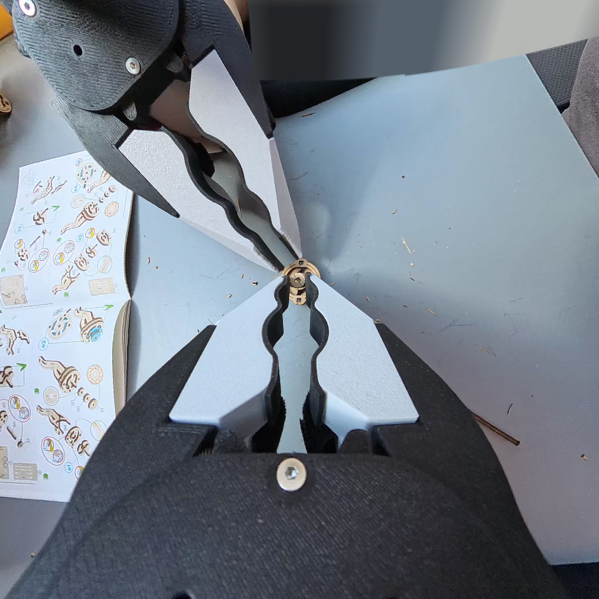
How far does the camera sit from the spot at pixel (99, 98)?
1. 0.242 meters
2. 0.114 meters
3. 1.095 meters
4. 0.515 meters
2.
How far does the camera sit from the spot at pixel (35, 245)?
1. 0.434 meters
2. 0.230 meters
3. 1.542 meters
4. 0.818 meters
2.
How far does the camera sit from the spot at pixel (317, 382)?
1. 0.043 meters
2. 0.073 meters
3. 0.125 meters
2.
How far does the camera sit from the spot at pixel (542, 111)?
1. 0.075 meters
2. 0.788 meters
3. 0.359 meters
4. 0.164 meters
4.
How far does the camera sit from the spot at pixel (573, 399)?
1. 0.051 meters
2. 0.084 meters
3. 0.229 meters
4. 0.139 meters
4.
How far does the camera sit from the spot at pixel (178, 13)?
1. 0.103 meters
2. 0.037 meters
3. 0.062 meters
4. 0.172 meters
1.
